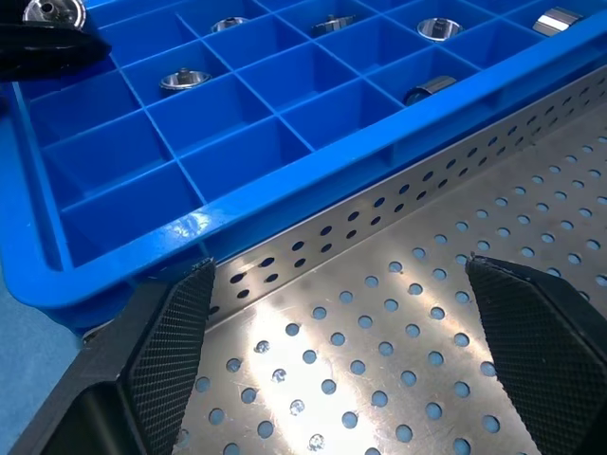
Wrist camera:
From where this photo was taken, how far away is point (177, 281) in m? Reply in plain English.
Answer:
About 0.078 m.
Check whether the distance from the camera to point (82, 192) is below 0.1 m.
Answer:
Nope
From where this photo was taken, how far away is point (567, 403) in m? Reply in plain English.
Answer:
0.065 m from the camera.
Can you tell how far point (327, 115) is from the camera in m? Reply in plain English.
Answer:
0.232 m from the camera.
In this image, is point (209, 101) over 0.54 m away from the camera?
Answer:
Nope
